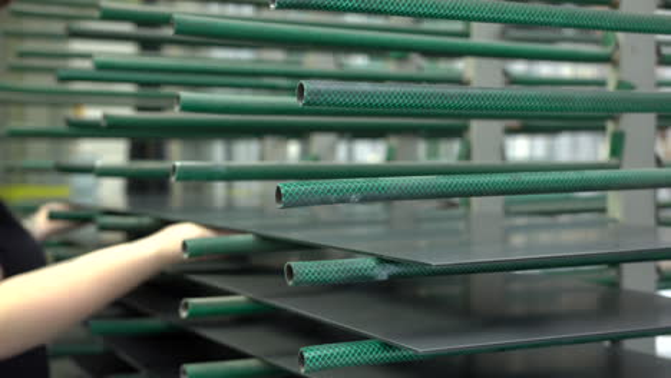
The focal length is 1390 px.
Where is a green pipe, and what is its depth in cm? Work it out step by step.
Position in the image: (354, 171)
Edge pixels: (174, 175), (617, 166)
Size in pixels = √((617 − 174)² + (175 − 166)²) = 443 px
Real size ≈ 60.0 cm
Depth = focal length × real size / size in pixels = 1390 × 60.0 / 443 = 188.3 cm
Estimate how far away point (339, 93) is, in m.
1.488
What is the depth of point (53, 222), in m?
2.613
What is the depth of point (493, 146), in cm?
233.1
